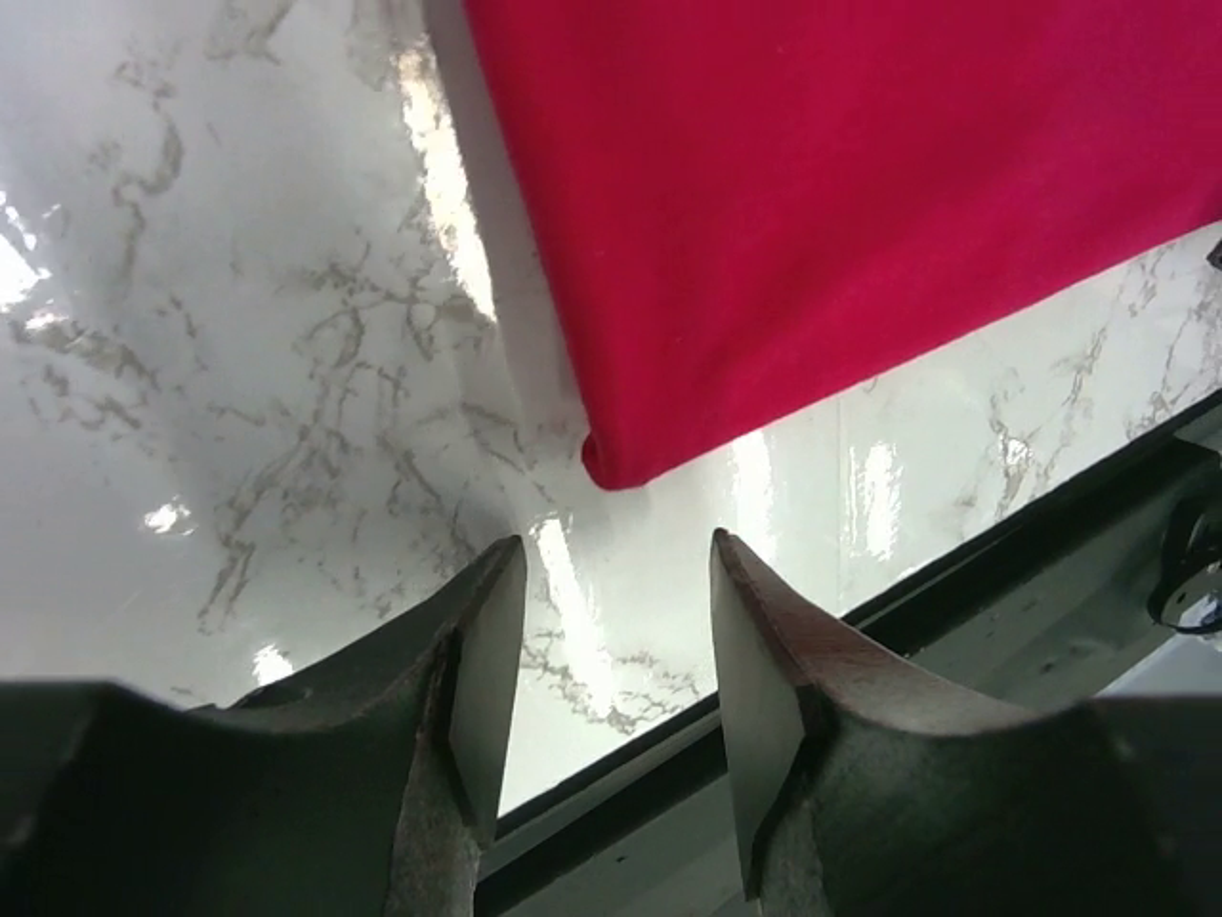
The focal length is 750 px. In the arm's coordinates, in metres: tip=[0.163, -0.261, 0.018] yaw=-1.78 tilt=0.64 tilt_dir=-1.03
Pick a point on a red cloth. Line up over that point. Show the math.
Red cloth: pixel (787, 195)
Going straight down, the gripper lands at: (587, 527)
Error right in the picture: about 0.039 m
Error up in the picture: about 0.066 m
Picture right, in the arm's axes = (cos(yaw), sin(yaw)) = (cos(-1.78), sin(-1.78)) = (-0.208, -0.978)
Picture up, in the arm's axes = (-sin(yaw), cos(yaw)) = (0.978, -0.208)
Move = error right * picture right + error up * picture up = 0.039 * (-0.208, -0.978) + 0.066 * (0.978, -0.208) = (0.056, -0.052) m
Goal = tip + move = (0.163, -0.261) + (0.056, -0.052) = (0.219, -0.313) m
Distance to move = sqrt(0.056^2 + (-0.052)^2) = 0.076 m
Already lined up (within 0.02 m)? 0.076 >= 0.02, so no
